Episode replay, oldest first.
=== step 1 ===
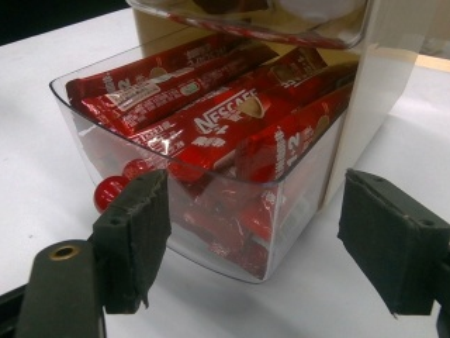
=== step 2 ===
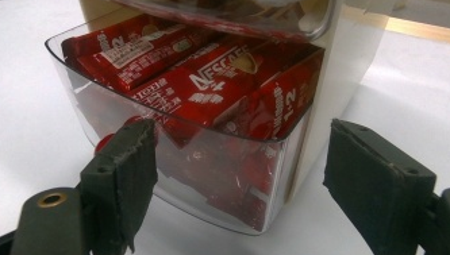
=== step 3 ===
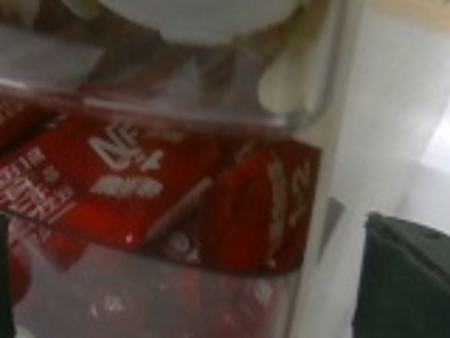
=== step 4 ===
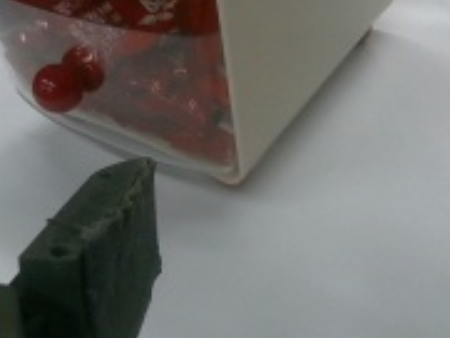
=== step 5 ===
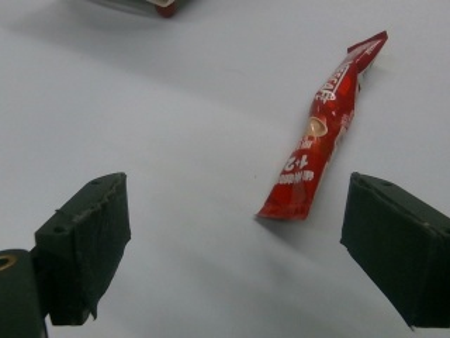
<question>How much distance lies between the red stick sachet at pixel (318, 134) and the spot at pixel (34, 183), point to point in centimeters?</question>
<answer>14.6 cm.</answer>
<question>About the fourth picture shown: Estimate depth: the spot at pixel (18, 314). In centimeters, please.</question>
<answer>6.6 cm.</answer>
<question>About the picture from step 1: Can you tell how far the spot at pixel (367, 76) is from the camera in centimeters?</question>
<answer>11.9 cm.</answer>
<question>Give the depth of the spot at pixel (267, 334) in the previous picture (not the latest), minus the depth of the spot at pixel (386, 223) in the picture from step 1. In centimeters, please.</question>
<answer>10.2 cm.</answer>
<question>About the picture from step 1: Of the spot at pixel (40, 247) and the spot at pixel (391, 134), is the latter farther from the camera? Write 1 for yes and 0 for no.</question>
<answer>1</answer>
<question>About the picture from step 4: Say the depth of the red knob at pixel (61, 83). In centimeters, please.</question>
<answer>19.0 cm.</answer>
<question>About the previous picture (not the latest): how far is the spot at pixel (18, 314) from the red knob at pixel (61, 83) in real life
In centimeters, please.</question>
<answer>13.6 cm.</answer>
